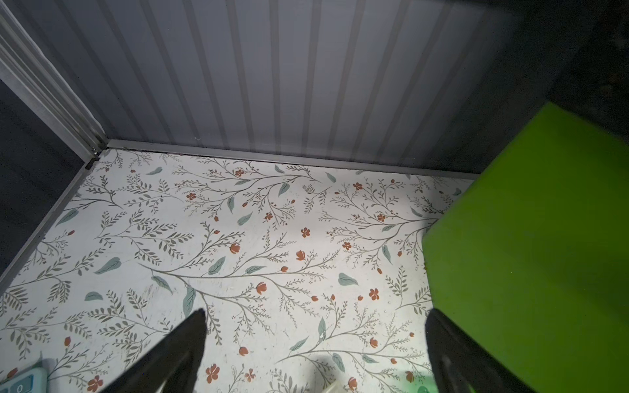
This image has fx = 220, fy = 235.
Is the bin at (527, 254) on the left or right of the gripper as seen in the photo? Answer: right
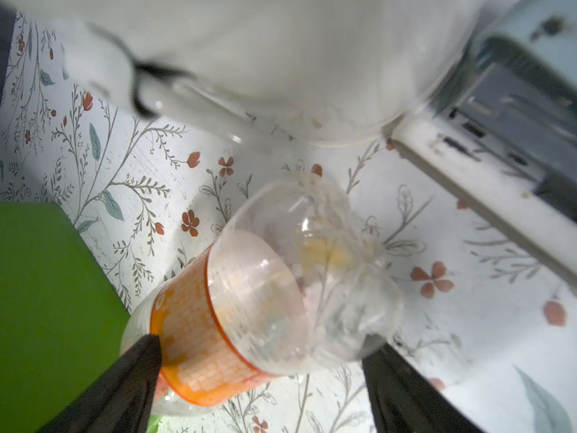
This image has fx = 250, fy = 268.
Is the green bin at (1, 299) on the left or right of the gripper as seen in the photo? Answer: left
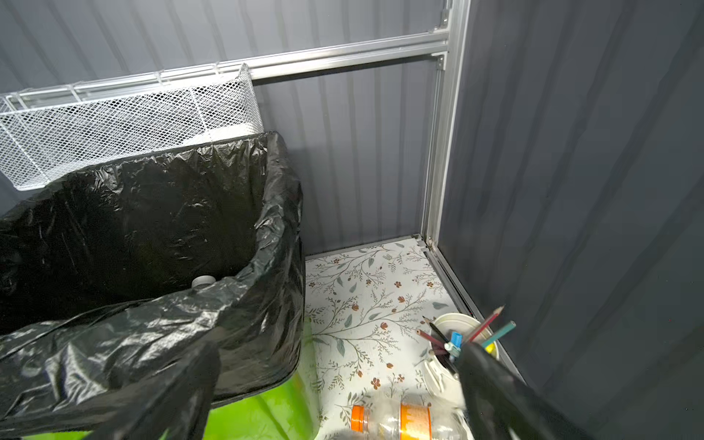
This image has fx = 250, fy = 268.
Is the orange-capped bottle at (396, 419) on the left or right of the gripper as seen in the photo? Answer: right
